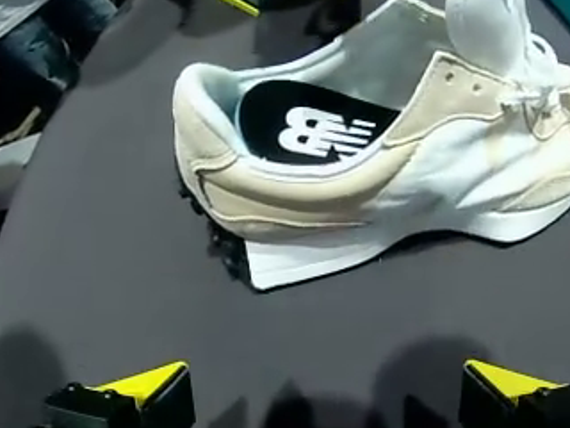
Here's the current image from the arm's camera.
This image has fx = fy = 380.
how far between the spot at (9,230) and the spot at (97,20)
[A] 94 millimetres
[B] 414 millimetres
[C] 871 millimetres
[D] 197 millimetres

[C]

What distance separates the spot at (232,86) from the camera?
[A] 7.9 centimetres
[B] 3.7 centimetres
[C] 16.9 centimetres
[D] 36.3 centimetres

[C]

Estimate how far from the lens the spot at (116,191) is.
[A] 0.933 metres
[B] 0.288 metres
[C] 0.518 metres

[B]

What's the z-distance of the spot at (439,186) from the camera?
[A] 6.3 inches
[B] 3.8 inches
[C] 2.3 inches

[A]

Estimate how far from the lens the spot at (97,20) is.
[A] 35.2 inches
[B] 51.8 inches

[A]

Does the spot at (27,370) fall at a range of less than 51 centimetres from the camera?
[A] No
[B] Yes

[B]

